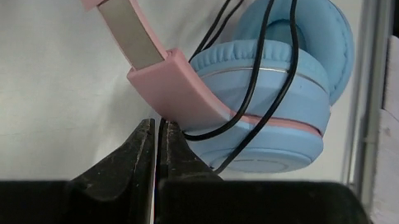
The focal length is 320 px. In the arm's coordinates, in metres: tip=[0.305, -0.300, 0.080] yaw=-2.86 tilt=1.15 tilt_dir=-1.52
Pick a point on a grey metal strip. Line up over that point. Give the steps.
Grey metal strip: at (128, 28)
Spot straight below the gripper: (120, 138)
Error right in the image ≈ -0.025 m (measured parallel to the ground, though from here the point appears right of the landing spot)
Error up in the image ≈ 0.034 m
Image right, in the arm's axes = (cos(yaw), sin(yaw)) = (cos(-2.86), sin(-2.86)) = (-0.961, -0.278)
Image up, in the arm's axes = (-sin(yaw), cos(yaw)) = (0.278, -0.961)
Move = error right × image right + error up × image up = -0.025 × (-0.961, -0.278) + 0.034 × (0.278, -0.961) = (0.033, -0.026) m
New position = tip + move = (0.305, -0.300) + (0.033, -0.026) = (0.338, -0.326) m
Distance to move = √(0.033² + (-0.026)²) = 0.042 m
Lined up before the move (within 0.02 m)? 0.042 ≥ 0.02, so no
